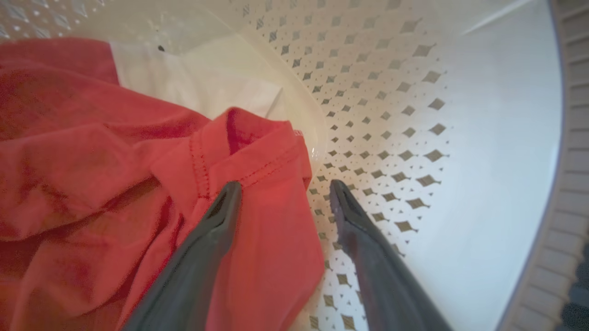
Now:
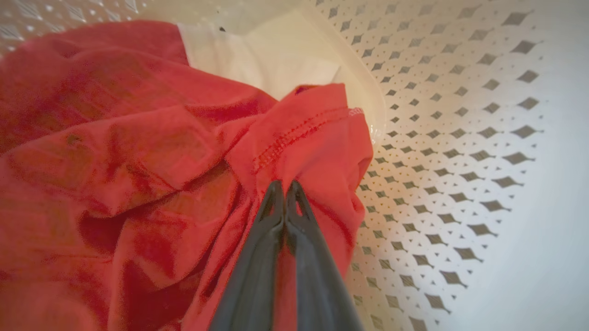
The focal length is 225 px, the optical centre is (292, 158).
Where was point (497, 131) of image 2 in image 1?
[413, 154]
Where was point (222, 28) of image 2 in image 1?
[160, 47]
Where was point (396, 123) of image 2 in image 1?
[336, 143]
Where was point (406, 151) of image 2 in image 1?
[342, 171]
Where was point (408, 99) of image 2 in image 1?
[345, 121]
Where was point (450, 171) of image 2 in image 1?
[374, 191]
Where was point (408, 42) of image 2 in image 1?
[340, 67]
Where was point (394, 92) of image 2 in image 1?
[333, 113]
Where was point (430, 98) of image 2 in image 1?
[362, 121]
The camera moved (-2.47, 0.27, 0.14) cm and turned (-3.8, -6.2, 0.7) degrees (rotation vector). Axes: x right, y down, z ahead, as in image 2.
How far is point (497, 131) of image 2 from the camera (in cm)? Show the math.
Match in image 1: (413, 154)
Lens distortion: too large to triangulate
Estimated depth ~ 10.5 cm
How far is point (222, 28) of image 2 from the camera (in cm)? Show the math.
Match in image 1: (160, 47)
Lens distortion: small
Corrected for the turn = (160, 47) rotated by (3.8, 6.2, -0.7) degrees = (186, 36)
Shift in x = 186 - 222 = -36 px
Pixels from centre = 186 - 292 = -106 px
Depth = (focal length * move right - pixels from centre * move ahead) / shift = (225 * (-2.47) - (-106) * 0.14) / (-36) = (-555.75 - (-14.84)) / (-36) = -540.91 / (-36) = 15.0 cm
